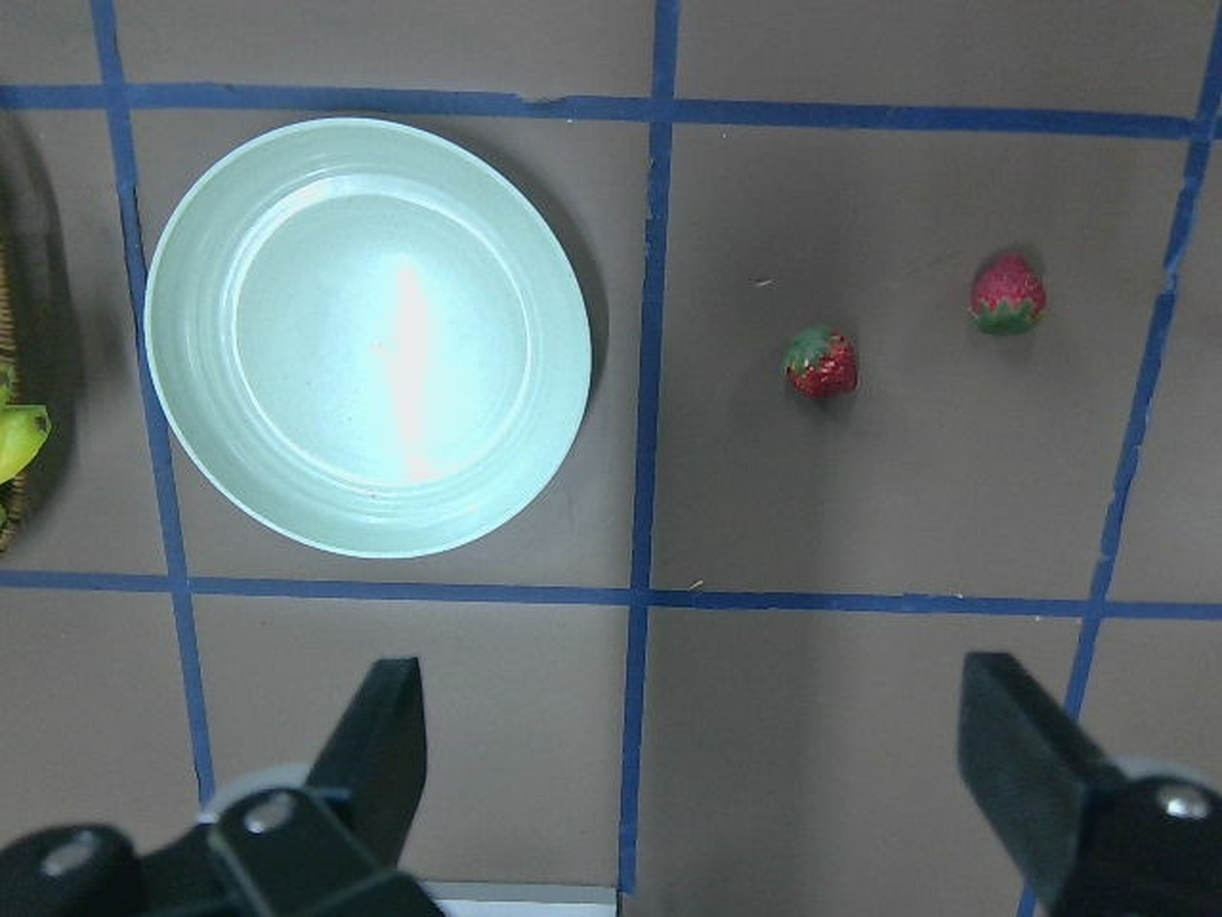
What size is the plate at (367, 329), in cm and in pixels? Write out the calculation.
Real size ≈ 19.8 cm
Opposite edges: (204, 175), (529, 501)
Size in the image = sqrt((529 - 204)^2 + (501 - 175)^2) = 460 px
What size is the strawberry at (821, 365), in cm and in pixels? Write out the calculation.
Real size ≈ 3.3 cm
Opposite edges: (821, 325), (821, 396)
Size in the image = 396 - 325 = 71 px
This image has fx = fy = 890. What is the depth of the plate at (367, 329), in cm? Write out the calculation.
Distance from the camera = focal length * real size / size in the image = 890 * 19.8 / 460 = 38.3 cm
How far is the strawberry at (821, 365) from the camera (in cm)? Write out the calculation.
Distance from the camera = focal length * real size / size in the image = 890 * 3.3 / 71 = 41.4 cm
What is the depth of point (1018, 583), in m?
0.464
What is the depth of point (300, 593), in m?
0.466
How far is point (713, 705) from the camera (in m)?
0.488
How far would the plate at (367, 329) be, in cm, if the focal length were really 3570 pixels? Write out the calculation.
Distance from the camera = focal length * real size / size in the image = 3570 * 19.8 / 460 = 153.7 cm
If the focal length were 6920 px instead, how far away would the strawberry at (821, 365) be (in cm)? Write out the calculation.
Distance from the camera = focal length * real size / size in the image = 6920 * 3.3 / 71 = 321.6 cm
